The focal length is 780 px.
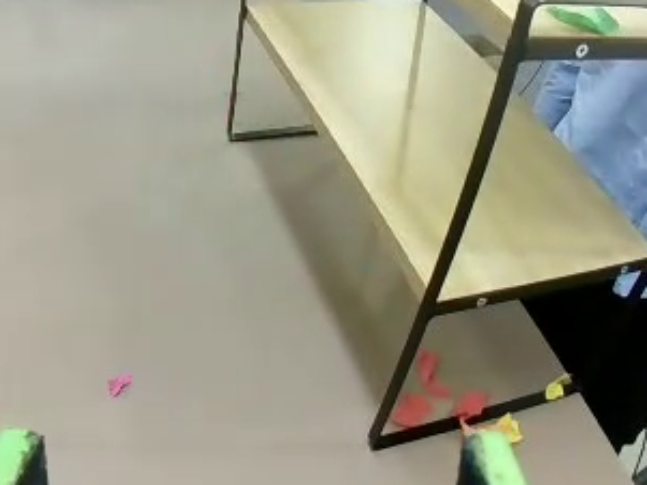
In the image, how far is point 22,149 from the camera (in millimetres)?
762

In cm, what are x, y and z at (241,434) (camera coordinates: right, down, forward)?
(-5.8, 14.3, 56.3)

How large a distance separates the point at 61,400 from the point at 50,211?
0.721 feet

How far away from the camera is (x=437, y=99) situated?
0.644 meters

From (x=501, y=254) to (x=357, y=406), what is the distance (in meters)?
0.176

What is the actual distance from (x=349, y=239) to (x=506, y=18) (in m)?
0.393

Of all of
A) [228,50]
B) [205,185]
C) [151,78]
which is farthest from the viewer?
[228,50]

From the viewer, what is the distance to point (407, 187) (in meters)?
0.546

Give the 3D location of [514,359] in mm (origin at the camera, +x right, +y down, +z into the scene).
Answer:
(169, 102, 664)

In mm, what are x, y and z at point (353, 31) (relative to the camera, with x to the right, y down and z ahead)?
(31, -197, 710)

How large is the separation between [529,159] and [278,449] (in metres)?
0.296

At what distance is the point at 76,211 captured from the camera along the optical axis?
2.324 ft

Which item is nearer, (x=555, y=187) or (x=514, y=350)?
(x=555, y=187)

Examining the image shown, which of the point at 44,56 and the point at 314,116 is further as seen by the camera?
the point at 44,56

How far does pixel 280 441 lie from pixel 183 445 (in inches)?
2.83

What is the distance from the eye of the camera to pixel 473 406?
2.012 ft

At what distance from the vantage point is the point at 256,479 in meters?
0.537

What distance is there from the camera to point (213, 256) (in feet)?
2.279

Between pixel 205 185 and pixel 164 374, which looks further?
pixel 205 185

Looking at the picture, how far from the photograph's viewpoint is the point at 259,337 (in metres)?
0.634

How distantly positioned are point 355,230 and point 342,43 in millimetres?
180

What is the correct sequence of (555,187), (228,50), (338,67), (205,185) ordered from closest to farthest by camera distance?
(555,187) < (338,67) < (205,185) < (228,50)

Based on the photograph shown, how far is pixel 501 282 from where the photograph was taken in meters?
0.491
